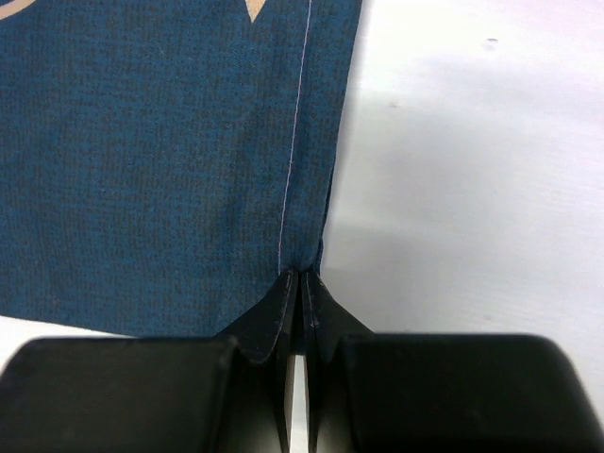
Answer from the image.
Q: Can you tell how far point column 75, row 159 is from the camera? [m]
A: 0.149m
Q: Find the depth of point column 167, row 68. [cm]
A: 14.3cm
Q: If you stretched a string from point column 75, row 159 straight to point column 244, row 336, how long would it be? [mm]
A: 116mm
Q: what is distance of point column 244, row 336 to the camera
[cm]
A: 8.0cm
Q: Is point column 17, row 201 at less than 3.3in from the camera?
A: no
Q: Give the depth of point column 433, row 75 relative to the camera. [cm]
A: 13.5cm
